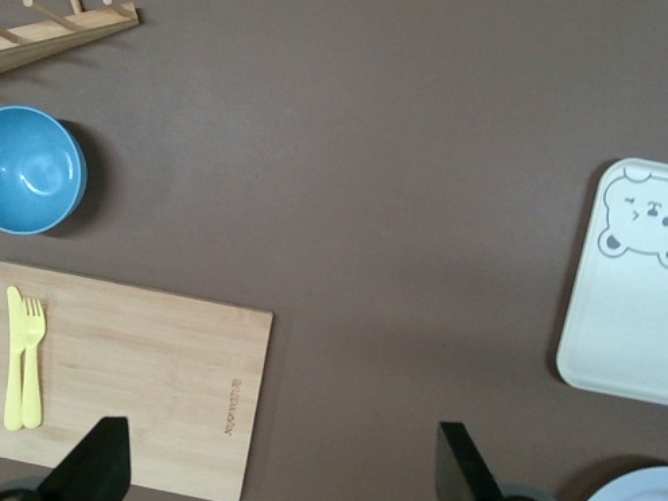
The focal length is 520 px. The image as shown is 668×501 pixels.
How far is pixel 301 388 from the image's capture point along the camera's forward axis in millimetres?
614

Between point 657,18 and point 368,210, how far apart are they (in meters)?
0.378

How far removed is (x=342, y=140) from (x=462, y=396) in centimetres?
32.8

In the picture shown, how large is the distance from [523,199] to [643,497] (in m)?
0.381

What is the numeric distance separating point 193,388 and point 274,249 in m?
0.188

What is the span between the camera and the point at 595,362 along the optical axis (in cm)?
60.8

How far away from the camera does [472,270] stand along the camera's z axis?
603mm

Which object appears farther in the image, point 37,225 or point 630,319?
point 630,319

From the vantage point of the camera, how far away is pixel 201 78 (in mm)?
580

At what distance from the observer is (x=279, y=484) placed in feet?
2.049

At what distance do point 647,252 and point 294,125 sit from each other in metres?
0.424

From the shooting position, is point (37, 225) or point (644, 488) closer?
point (37, 225)

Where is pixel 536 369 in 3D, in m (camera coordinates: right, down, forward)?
(0.236, 0.139, 0.614)

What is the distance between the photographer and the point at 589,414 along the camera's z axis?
619mm

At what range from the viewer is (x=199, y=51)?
57.7 centimetres

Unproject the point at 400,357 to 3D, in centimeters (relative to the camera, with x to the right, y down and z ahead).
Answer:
(7.7, 12.5, 61.2)

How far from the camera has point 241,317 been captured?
59.4cm

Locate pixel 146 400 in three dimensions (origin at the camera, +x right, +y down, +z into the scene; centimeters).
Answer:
(-22.1, 17.7, 60.3)

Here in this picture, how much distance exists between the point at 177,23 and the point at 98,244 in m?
0.266

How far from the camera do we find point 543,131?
589 mm
